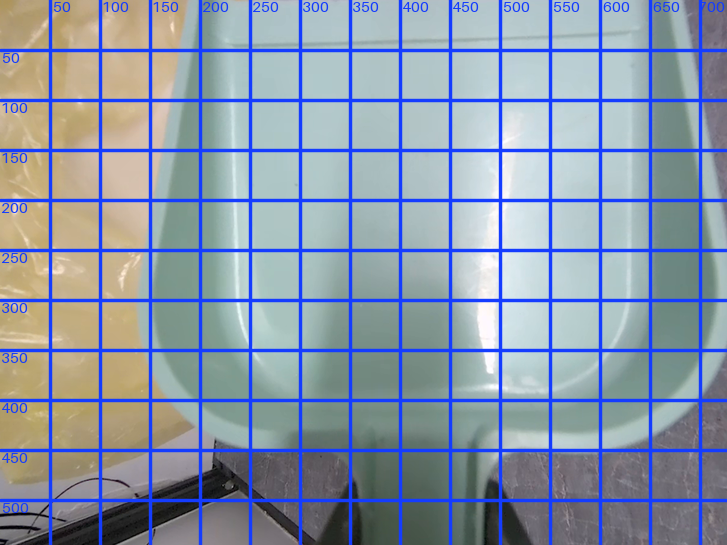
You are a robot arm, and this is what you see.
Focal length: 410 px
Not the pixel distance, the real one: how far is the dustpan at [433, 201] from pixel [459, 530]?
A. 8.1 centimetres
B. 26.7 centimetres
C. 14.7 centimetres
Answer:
A.
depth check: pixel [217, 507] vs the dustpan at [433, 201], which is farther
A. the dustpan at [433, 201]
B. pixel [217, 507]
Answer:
B.
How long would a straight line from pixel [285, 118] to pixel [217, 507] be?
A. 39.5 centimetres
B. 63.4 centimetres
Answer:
B.
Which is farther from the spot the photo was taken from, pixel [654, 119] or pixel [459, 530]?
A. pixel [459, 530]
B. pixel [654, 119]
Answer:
B.
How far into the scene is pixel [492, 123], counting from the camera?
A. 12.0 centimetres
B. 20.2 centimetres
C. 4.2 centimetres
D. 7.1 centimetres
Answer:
A.
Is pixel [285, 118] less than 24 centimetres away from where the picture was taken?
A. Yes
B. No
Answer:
A.
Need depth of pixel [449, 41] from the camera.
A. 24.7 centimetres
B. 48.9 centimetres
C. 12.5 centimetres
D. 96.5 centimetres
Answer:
C.
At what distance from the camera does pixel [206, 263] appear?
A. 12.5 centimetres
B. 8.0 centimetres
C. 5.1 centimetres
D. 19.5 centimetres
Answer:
A.
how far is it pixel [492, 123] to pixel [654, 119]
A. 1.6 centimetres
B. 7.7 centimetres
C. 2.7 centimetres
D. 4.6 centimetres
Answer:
D.
